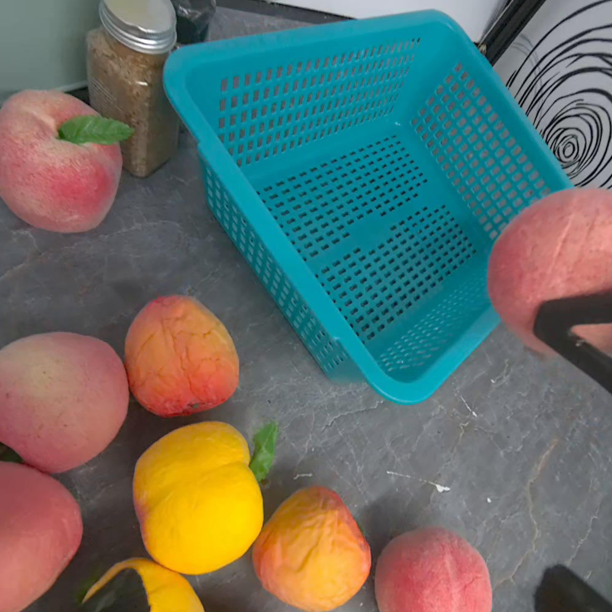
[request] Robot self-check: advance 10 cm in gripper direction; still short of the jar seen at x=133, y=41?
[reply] Yes.
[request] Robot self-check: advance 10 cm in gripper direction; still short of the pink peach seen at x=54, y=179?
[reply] Yes.
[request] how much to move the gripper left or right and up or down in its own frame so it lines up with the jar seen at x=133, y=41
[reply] The in-plane displacement from the gripper axis to the jar seen at x=133, y=41 amounts to 0.125 m to the left and 0.132 m up.
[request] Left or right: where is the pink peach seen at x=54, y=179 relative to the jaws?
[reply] Left, as far as I can tell.
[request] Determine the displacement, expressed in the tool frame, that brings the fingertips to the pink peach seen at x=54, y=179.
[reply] It's 0.169 m to the left, 0.063 m up and 0.199 m forward.
